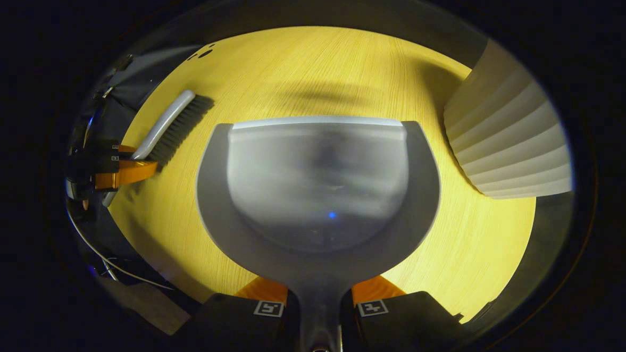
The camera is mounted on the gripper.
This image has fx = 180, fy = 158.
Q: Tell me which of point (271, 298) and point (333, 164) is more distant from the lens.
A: Of point (271, 298) and point (333, 164), the more distant from the viewpoint is point (333, 164).
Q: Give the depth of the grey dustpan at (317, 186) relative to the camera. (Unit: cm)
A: The picture puts the grey dustpan at (317, 186) at a depth of 15.6 cm.
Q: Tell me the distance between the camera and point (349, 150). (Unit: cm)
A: Point (349, 150) is at a depth of 15.8 cm.
